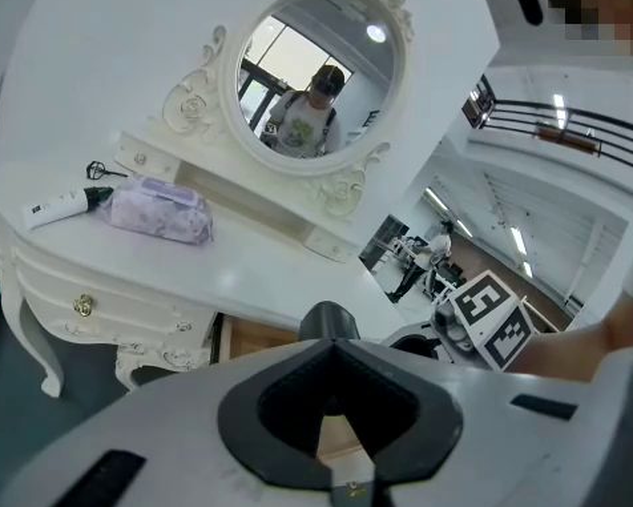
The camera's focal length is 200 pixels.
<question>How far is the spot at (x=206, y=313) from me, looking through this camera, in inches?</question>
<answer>roughly 11.4 inches</answer>
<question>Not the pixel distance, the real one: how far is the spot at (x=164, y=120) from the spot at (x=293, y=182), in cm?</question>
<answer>roughly 40.9 centimeters</answer>
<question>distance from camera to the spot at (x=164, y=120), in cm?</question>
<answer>roughly 40.3 centimeters</answer>
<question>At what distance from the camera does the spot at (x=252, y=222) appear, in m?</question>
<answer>roughly 0.528 meters</answer>
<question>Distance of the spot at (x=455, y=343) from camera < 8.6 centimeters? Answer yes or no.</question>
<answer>no</answer>
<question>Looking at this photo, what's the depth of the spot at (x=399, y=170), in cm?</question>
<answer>roughly 67.3 centimeters</answer>
